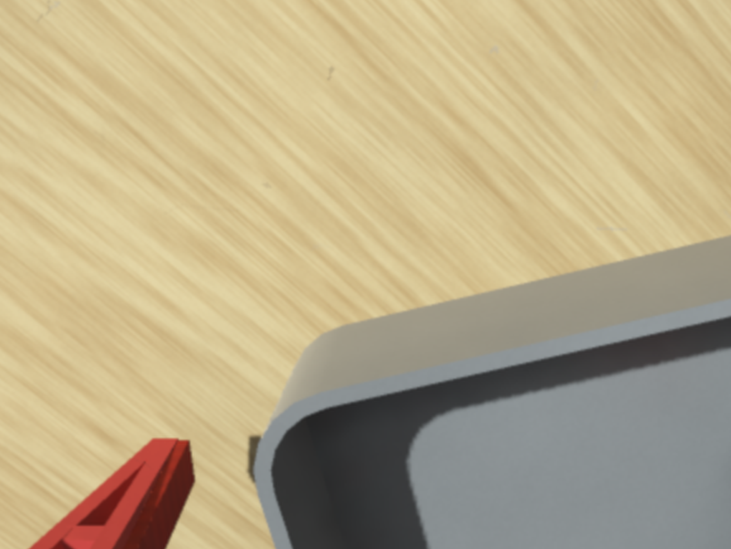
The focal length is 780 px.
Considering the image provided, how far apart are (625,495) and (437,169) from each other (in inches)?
2.72

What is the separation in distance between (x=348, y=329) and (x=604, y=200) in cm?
4.9

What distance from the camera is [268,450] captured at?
10.9 centimetres

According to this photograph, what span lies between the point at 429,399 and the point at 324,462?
23mm

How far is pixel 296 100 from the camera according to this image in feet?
0.428

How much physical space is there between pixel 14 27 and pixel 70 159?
0.022 metres

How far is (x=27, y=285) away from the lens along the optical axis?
0.461 ft

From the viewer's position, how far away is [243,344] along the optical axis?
0.461 ft

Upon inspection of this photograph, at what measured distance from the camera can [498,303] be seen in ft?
0.415

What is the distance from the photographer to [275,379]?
14.2cm

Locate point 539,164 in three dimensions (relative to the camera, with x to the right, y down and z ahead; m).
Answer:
(0.029, -0.018, 0.130)

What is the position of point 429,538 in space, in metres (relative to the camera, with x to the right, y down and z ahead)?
(0.012, 0.050, 0.143)

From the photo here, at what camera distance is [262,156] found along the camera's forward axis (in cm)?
13.3

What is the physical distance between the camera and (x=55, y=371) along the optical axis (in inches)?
5.66
